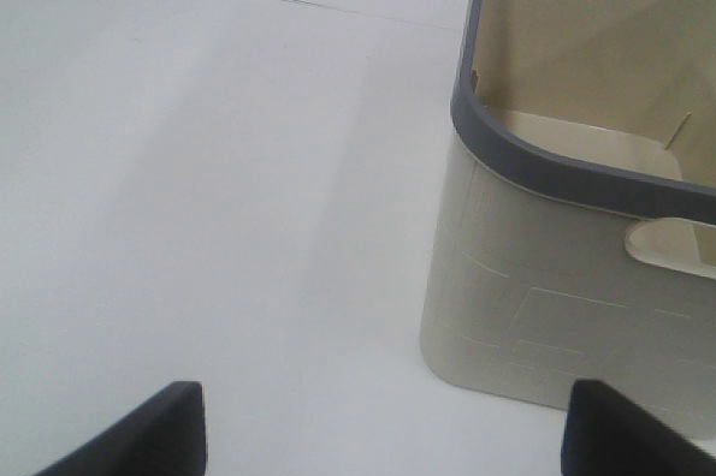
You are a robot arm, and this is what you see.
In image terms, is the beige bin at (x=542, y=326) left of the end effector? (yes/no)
no
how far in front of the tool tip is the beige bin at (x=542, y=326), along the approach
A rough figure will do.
7 inches
